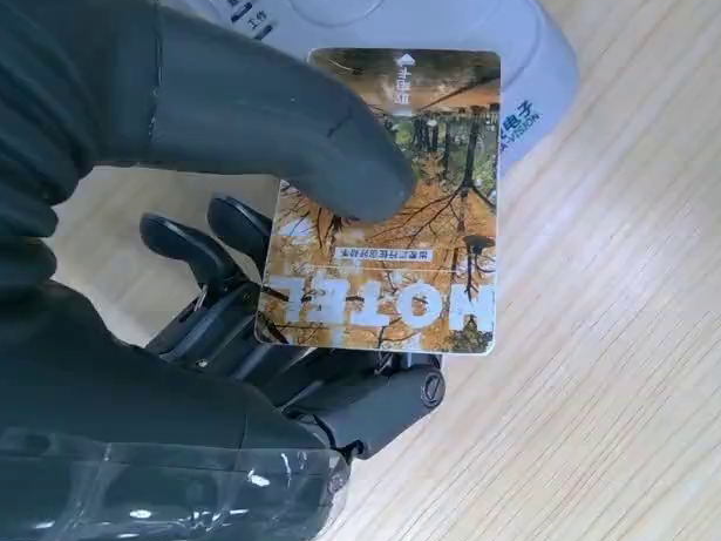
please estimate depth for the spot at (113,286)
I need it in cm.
19.5
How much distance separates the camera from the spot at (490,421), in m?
0.196
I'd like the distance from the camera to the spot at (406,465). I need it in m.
0.195
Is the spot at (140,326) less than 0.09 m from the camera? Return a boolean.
false
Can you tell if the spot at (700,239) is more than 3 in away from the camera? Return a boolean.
true
